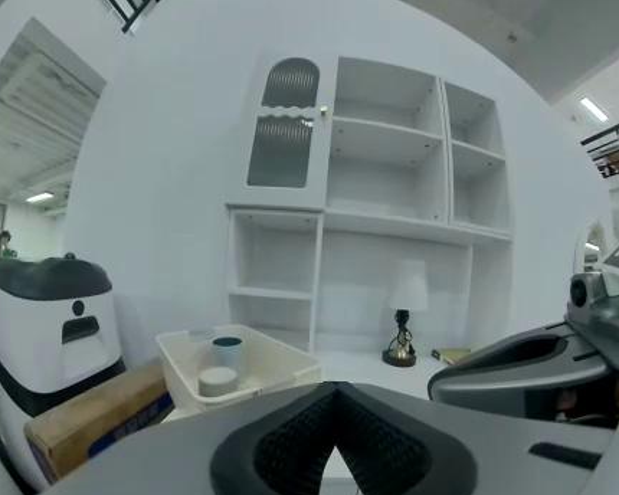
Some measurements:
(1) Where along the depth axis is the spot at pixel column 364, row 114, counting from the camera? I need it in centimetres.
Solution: 92.0cm
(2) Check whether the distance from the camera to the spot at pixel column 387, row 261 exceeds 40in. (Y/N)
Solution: N
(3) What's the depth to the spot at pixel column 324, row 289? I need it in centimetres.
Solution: 86.4cm
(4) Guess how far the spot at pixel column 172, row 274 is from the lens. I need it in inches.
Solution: 36.0in
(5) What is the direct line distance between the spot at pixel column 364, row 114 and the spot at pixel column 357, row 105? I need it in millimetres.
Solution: 57mm
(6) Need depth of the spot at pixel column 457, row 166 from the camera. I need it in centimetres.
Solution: 77.5cm
